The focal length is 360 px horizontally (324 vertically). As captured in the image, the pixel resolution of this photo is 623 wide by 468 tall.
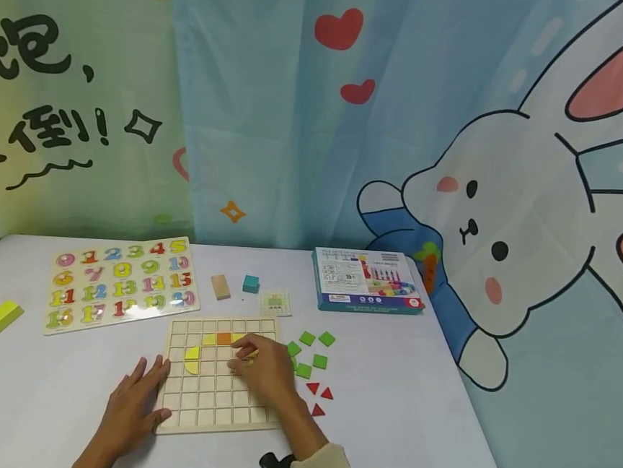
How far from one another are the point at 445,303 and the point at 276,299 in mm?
357

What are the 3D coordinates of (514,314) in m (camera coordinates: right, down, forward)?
(0.325, 0.144, 0.631)

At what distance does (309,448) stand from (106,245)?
605mm

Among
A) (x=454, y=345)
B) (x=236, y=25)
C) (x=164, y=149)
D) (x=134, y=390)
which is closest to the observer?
(x=236, y=25)

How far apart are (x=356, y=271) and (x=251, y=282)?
0.239 m

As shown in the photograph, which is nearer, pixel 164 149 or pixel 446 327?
pixel 164 149

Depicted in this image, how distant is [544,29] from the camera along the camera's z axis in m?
0.559

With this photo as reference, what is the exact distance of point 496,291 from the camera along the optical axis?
675 millimetres

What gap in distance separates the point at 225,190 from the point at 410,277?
1.531 ft

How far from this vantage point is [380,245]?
0.954 meters

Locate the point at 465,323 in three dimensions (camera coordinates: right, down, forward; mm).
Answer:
(293, 190, 737)

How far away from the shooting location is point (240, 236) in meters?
0.882

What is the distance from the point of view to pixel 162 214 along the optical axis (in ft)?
2.678

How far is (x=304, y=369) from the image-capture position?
0.673 m

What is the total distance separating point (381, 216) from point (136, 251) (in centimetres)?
58.2

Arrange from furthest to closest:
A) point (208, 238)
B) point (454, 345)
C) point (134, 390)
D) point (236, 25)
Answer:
point (208, 238), point (454, 345), point (134, 390), point (236, 25)

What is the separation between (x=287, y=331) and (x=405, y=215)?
397 millimetres

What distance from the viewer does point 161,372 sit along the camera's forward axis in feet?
1.953

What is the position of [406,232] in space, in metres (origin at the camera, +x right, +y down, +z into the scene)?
(0.229, -0.004, 0.908)

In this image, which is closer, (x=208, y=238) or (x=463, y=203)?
(x=463, y=203)

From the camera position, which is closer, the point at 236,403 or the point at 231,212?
the point at 236,403

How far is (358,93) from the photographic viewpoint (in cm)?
63.2

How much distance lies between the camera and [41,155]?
0.650 meters
